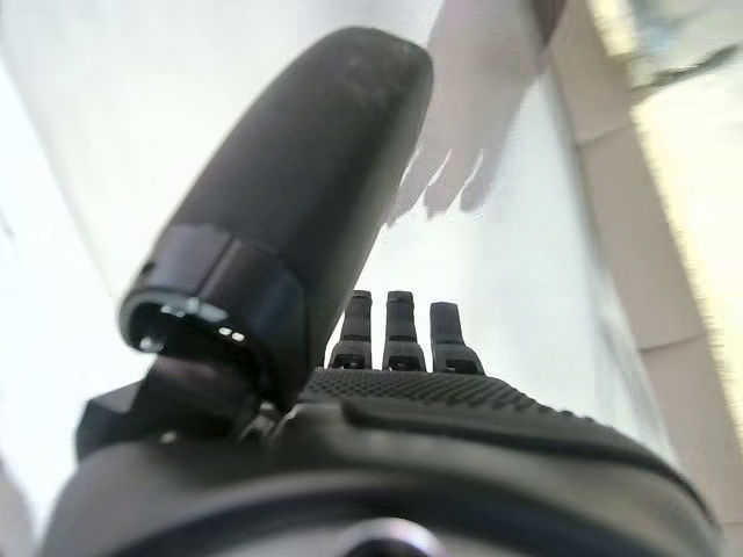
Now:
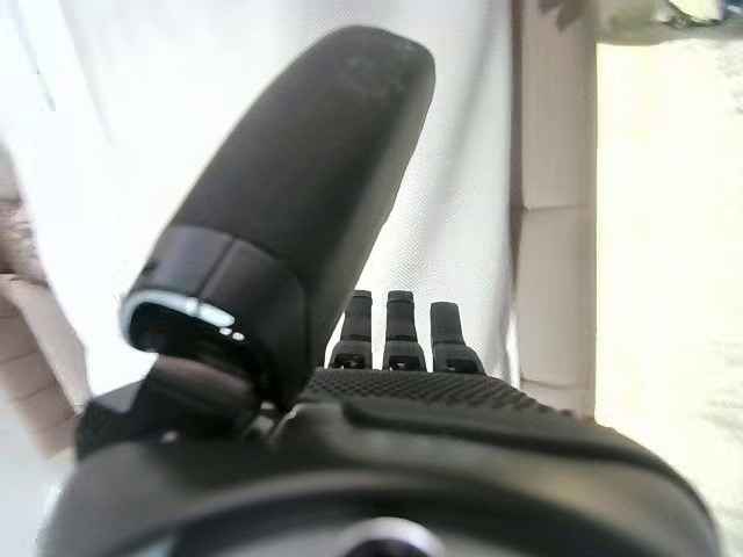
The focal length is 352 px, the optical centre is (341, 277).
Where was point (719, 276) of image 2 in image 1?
out of view
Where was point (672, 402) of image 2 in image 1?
out of view
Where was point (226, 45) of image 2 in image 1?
[202, 45]
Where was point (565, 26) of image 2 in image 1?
out of view
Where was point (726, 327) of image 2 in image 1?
out of view
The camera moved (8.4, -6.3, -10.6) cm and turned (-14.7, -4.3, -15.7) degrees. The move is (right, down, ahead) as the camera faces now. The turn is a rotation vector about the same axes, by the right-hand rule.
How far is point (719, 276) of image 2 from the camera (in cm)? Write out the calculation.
Same point in image 1: out of view, so can't triangulate
Depth: about 52.9 cm
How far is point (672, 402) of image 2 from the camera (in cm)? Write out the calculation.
Same point in image 1: out of view, so can't triangulate
Depth: about 61.7 cm
